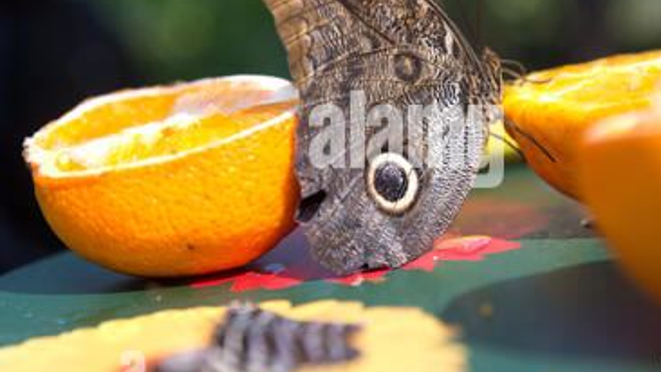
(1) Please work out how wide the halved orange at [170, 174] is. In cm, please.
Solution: 7.1 centimeters
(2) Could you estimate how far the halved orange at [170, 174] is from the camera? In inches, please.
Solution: 12.3 inches
